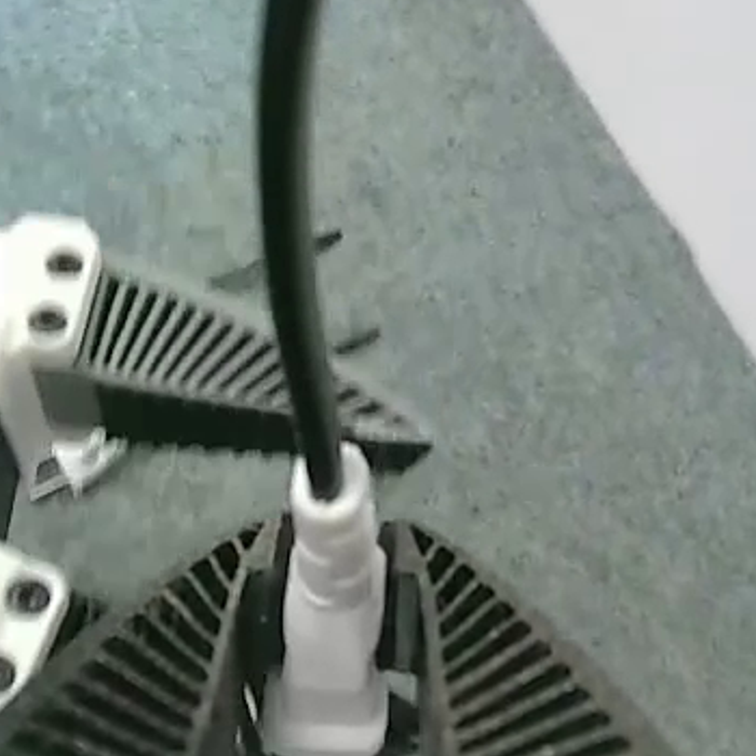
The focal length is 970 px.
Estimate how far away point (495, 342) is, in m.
0.510
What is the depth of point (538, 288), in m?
0.542
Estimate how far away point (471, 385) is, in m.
0.490
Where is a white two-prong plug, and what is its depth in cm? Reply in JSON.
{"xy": [325, 677], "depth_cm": 12.6}
